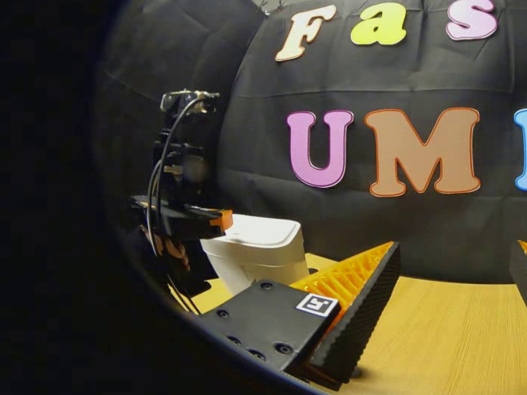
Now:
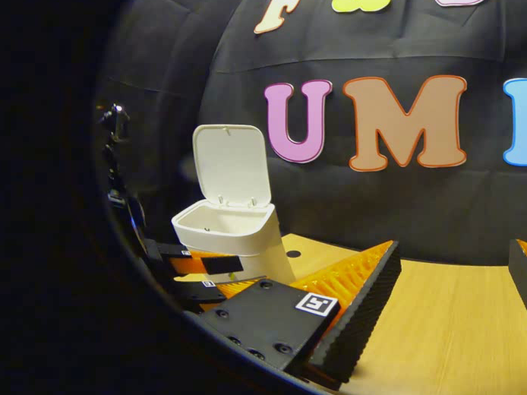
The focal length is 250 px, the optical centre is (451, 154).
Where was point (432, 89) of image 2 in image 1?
[447, 120]
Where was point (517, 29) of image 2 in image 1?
[525, 60]
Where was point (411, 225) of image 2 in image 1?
[429, 248]
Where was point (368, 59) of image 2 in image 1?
[387, 92]
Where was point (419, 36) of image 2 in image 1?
[434, 70]
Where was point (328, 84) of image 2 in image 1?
[349, 115]
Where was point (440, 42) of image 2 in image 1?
[454, 76]
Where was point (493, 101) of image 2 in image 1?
[505, 131]
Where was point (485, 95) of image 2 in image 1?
[497, 125]
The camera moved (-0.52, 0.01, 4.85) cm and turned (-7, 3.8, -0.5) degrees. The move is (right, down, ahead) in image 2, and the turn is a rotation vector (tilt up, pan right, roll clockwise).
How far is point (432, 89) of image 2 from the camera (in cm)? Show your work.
Same point in image 1: (447, 120)
Lens distortion: too large to triangulate
Depth by eye ≈ 70.7 cm
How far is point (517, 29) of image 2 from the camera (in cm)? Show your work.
Same point in image 1: (525, 60)
Lens distortion: too large to triangulate
Depth by eye ≈ 67.8 cm
